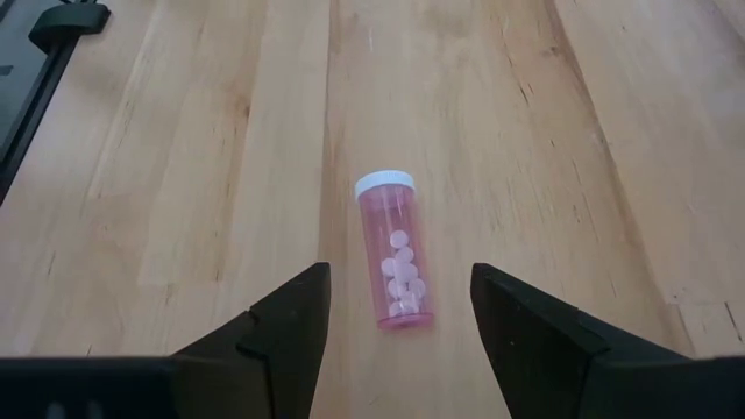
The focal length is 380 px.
**find the forward offset of the pink vial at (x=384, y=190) from the fingertips along the gripper's axis
Answer in a sentence.**
The axial distance from the jaws to the pink vial is 2 inches.

